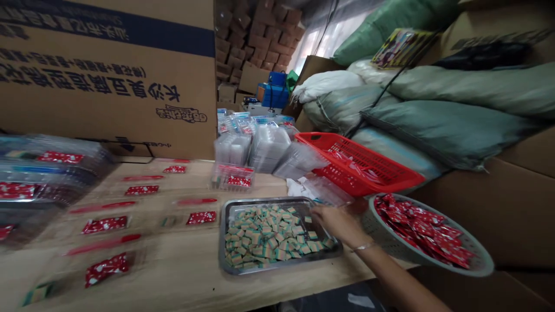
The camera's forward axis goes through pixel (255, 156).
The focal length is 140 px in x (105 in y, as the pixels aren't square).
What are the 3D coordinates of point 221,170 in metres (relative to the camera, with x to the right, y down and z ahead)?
(-0.121, 0.063, 0.483)

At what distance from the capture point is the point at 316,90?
39.61 inches

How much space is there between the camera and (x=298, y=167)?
517 millimetres

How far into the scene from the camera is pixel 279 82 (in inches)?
58.00

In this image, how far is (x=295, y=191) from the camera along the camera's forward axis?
1.634 ft

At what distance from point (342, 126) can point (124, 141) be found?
1.05 meters

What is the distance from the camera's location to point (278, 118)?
923 millimetres

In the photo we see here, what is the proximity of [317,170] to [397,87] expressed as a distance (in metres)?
0.67

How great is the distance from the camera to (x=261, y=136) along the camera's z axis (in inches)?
18.54

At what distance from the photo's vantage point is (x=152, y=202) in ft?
1.31

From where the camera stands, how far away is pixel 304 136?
0.69 meters

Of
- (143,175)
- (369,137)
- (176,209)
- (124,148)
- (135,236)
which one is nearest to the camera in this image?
(135,236)

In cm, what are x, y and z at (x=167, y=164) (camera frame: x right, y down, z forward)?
(-34.8, 4.2, 54.3)

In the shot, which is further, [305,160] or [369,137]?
[369,137]

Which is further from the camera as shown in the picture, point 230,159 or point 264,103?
point 264,103

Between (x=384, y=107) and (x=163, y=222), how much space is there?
3.400 feet

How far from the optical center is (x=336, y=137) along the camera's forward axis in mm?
779

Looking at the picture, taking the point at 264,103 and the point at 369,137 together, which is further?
the point at 264,103

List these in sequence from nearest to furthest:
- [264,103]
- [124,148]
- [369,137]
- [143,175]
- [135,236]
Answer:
[135,236] < [143,175] < [124,148] < [369,137] < [264,103]

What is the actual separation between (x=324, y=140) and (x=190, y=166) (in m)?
0.72

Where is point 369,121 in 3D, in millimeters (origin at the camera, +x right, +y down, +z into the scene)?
(594, -245, 719)

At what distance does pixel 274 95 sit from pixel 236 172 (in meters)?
1.43

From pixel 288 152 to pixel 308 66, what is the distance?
1156 mm
